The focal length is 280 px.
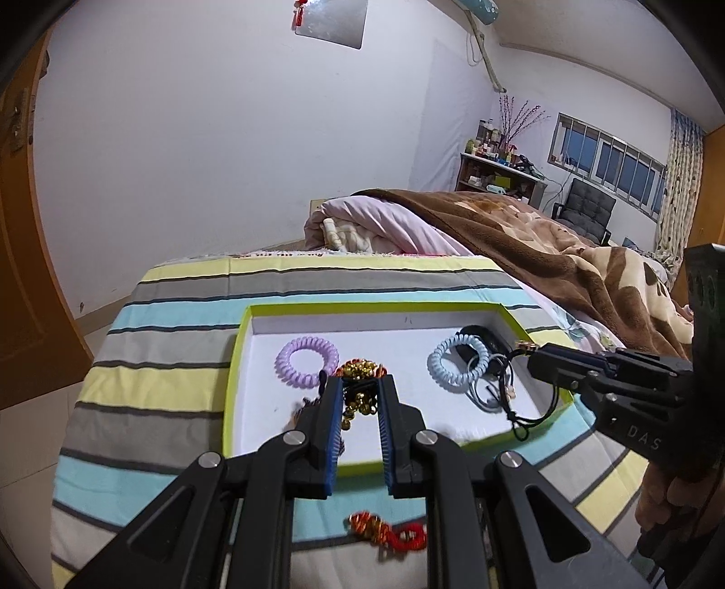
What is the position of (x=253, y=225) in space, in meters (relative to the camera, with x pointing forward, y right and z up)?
(1.228, -0.502, 0.411)

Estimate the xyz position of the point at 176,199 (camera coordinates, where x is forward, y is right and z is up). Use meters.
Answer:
(0.901, -0.744, 0.460)

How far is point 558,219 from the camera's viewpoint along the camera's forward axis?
1.719 metres

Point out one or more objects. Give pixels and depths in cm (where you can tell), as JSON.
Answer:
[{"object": "purple coil tie", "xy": [307, 361]}, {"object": "blue coil tie", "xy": [458, 366]}, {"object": "lime-green tray", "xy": [236, 363], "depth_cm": 19.3}]

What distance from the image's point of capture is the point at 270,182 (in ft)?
3.810

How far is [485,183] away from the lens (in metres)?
2.118

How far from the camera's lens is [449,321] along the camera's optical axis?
29.7 centimetres

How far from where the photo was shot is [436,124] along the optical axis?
1.632 metres

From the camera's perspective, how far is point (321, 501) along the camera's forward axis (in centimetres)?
14.5

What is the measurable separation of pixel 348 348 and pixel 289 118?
1.226 meters

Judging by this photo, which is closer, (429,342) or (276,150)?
(429,342)

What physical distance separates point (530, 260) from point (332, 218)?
52.8 centimetres

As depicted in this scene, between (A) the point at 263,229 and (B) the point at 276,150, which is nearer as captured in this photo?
(B) the point at 276,150

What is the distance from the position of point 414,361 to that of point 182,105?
1184 mm

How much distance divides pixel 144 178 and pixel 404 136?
1.497 m

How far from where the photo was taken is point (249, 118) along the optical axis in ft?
2.971

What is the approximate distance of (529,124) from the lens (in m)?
1.741

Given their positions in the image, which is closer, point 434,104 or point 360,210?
point 360,210
